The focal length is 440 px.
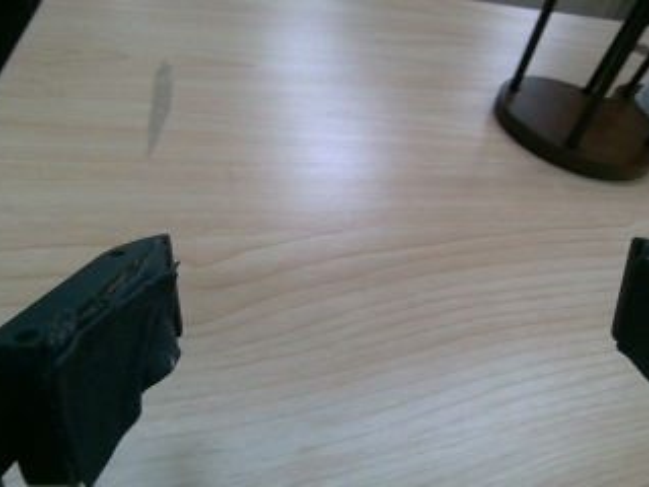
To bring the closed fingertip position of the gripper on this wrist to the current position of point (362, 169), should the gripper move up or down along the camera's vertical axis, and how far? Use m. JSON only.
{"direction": "up", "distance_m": 0.044}

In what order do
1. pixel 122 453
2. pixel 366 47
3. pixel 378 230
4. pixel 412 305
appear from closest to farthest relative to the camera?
pixel 122 453
pixel 412 305
pixel 378 230
pixel 366 47

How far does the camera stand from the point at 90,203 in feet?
0.578

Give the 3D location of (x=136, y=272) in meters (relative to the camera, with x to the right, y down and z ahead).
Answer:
(-0.031, 0.005, 0.076)

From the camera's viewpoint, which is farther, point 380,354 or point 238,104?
point 238,104

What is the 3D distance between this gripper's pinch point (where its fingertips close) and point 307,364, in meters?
0.048

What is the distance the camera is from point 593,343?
16.3cm

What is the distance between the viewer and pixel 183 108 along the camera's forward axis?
0.231 metres

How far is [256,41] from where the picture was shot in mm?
301

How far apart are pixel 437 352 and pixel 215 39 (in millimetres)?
249

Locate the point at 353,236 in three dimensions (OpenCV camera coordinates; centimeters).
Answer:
(1.3, -0.3, 18.5)

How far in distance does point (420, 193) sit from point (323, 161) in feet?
0.165

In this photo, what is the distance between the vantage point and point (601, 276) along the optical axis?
0.626ft

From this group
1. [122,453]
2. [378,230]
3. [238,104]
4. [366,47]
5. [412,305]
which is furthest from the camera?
[366,47]

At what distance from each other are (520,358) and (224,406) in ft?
0.337

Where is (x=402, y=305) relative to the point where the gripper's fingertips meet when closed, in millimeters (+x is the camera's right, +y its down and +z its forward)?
(13, 16, 51)

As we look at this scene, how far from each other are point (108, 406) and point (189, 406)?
0.064 m

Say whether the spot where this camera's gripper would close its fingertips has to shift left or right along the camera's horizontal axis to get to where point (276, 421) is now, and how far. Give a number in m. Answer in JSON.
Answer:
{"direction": "left", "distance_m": 0.030}

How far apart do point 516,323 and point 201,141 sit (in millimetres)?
162

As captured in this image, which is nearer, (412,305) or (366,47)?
(412,305)

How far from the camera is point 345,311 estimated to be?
0.158 metres

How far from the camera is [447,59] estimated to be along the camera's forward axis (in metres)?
0.336

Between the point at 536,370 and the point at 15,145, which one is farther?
the point at 15,145

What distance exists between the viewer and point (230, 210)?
0.185 meters

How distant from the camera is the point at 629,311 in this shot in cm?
8.2

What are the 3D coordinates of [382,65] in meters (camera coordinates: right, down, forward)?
(0.041, -0.125, 0.308)

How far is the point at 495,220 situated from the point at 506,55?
22.8 centimetres
